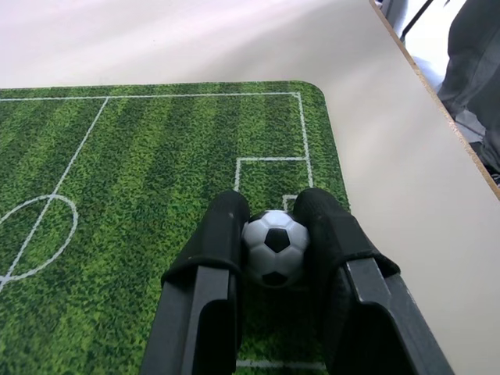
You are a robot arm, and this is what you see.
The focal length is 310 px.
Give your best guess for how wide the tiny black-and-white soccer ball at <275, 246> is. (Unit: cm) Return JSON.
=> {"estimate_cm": 1.5}
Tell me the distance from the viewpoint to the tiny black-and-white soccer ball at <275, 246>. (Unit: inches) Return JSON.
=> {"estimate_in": 3.0}
